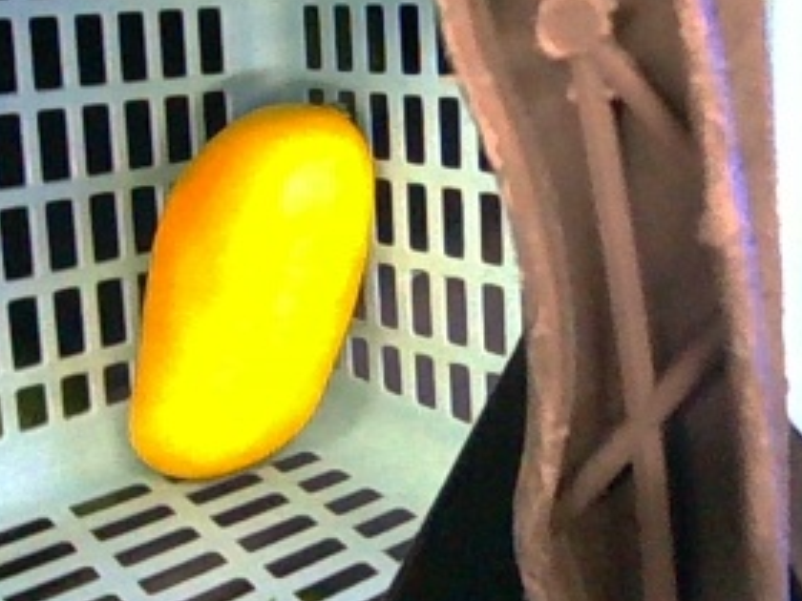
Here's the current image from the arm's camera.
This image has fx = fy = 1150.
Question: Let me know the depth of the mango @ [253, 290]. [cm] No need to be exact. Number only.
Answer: 32

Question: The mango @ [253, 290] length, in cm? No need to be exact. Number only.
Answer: 11

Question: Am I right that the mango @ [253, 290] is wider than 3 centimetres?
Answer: Yes.

